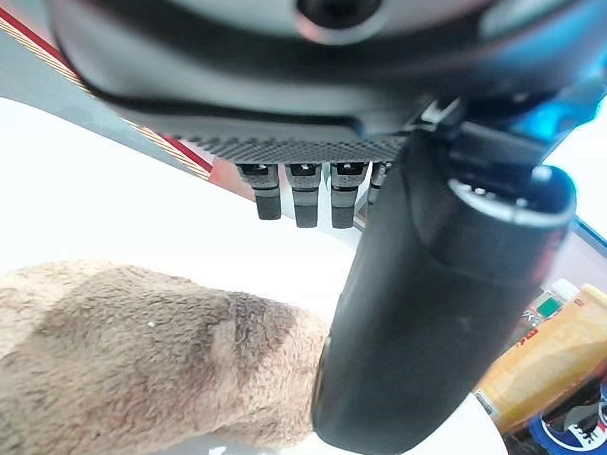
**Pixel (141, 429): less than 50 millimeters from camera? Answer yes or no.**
No.

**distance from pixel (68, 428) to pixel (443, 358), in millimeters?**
About 110 millimeters.

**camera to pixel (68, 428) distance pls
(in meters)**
About 0.092 meters.

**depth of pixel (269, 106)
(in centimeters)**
About 5.7 centimeters.

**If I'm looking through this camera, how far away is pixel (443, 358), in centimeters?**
About 5.8 centimeters.

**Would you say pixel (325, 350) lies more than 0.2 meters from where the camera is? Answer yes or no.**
No.

